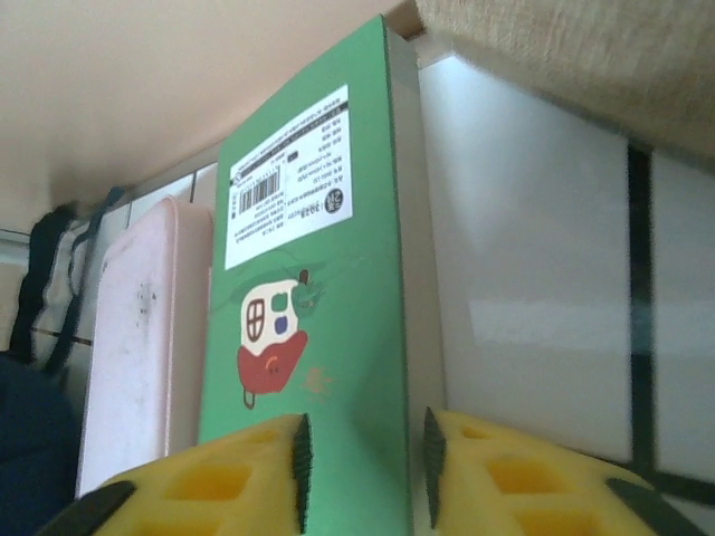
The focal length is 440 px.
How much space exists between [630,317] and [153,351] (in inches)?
5.95

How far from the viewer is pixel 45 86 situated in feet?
0.687

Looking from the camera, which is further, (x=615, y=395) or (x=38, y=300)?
(x=38, y=300)

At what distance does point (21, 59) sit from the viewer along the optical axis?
0.190 meters

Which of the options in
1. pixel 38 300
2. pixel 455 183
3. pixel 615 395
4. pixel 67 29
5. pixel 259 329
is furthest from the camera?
pixel 38 300

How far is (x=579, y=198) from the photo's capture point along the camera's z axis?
0.289 ft

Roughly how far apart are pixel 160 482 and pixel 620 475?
0.219 feet

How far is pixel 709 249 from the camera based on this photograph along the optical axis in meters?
0.072

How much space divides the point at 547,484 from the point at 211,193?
0.187m

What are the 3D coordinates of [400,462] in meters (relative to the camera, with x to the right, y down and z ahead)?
(0.009, 0.038, 0.089)

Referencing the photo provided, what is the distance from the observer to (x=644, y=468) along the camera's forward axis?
0.074m

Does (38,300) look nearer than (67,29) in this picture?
No

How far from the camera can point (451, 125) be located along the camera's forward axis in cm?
11.4

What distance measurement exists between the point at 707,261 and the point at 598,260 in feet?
0.055

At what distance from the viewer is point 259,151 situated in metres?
0.151

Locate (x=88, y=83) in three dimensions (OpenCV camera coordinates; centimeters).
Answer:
(-12.4, -8.8, 20.2)

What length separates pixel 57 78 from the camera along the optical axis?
0.658 ft
